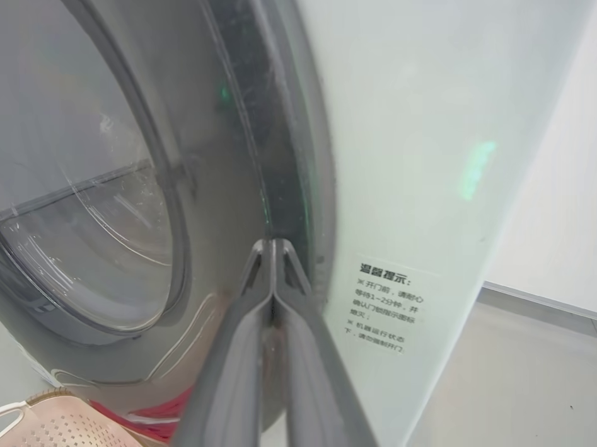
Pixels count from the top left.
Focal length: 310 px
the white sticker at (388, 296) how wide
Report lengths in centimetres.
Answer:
4.0 centimetres.
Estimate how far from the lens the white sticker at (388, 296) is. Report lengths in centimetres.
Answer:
14.5 centimetres.
